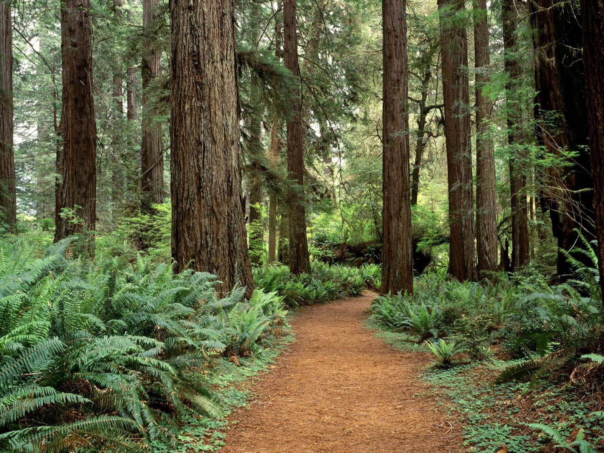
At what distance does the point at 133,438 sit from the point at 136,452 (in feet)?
1.25

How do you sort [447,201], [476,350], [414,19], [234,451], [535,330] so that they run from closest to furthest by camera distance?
[234,451]
[535,330]
[476,350]
[414,19]
[447,201]

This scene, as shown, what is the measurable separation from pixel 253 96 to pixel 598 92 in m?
8.85

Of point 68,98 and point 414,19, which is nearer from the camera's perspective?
point 68,98

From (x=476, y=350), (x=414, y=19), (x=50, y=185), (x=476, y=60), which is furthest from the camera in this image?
(x=50, y=185)

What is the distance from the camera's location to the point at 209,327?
186 inches

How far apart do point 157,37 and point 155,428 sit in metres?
9.77

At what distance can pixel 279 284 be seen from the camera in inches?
459

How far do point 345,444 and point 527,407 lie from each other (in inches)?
55.9

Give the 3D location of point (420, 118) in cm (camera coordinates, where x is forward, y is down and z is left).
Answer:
(1786, -457, -502)

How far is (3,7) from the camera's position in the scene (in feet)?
36.9

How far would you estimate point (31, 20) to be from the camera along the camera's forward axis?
11606 millimetres

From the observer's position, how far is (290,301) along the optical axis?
1152 centimetres

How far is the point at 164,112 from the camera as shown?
10448mm

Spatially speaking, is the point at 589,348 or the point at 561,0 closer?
the point at 589,348

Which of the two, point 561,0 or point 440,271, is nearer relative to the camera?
point 561,0

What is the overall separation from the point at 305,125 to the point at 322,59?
231cm

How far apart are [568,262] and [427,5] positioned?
1658cm

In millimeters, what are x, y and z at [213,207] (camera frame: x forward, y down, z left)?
(6433, -285, 1309)

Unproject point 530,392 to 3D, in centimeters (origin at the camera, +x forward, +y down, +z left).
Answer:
(338, 134, -185)

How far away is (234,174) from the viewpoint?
683 centimetres

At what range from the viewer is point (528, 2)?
22.8 ft

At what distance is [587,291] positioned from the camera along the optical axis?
4.88m
